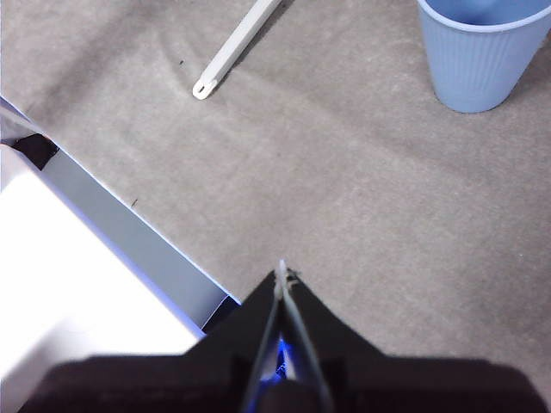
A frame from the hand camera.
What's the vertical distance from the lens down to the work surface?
Approx. 0.293 meters
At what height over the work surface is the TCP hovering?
Approx. 0.165 meters
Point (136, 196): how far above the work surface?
Approx. 0.000 meters
